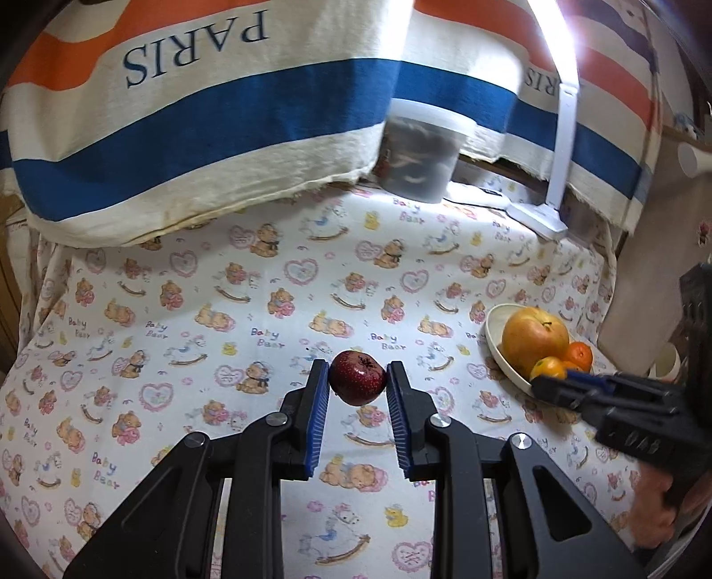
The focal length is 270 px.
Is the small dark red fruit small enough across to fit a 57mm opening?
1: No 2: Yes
2: Yes
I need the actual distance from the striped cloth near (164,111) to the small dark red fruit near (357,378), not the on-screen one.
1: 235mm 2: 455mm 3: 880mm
1: 235mm
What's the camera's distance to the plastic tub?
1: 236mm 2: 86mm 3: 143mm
1: 236mm
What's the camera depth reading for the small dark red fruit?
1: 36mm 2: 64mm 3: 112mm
3: 112mm
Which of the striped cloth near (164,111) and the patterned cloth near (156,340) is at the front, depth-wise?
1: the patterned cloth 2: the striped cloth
2: the striped cloth
